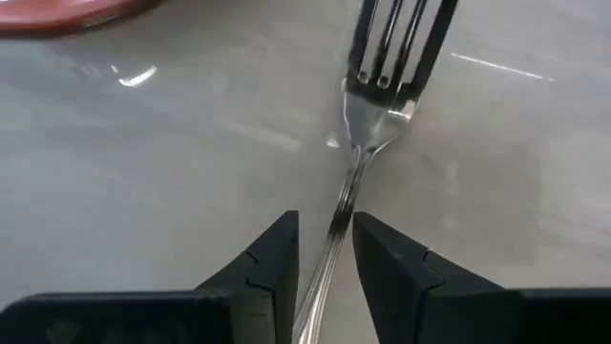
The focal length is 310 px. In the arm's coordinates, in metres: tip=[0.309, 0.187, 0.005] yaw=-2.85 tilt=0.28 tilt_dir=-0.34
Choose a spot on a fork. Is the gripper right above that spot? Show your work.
Fork: pixel (380, 98)
Spot straight below the gripper: (337, 215)
Gap right in the picture ≈ 0.013 m
Gap up in the picture ≈ 0.043 m
Picture right, in the arm's axes = (cos(yaw), sin(yaw)) = (cos(-2.85), sin(-2.85)) = (-0.958, -0.287)
Picture up, in the arm's axes = (-sin(yaw), cos(yaw)) = (0.287, -0.958)
Move = gap right × picture right + gap up × picture up = 0.013 × (-0.958, -0.287) + 0.043 × (0.287, -0.958) = (0.000, -0.045) m
Target = tip + move = (0.309, 0.187) + (0.000, -0.045) = (0.309, 0.142) m
Length of the move = √(0.000² + (-0.045)²) = 0.045 m
Lined up (within 0.02 m)? 0.045 ≥ 0.02, so no
